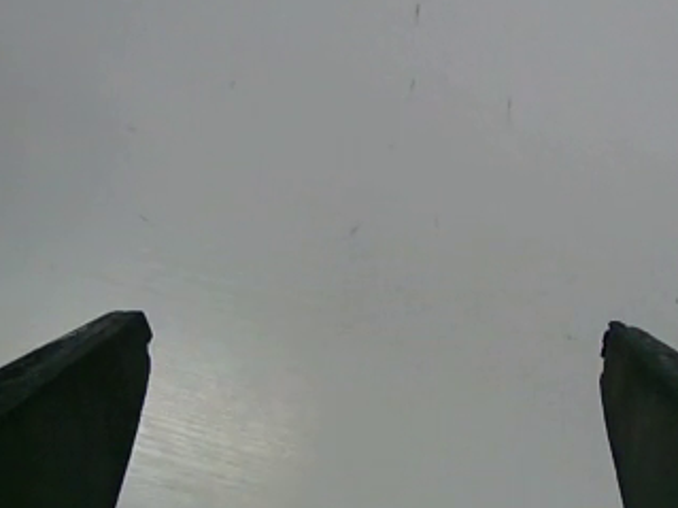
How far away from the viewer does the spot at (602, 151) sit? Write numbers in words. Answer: fifty-two centimetres
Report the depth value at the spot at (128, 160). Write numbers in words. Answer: forty-eight centimetres
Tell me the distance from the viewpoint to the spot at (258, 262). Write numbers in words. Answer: forty-seven centimetres
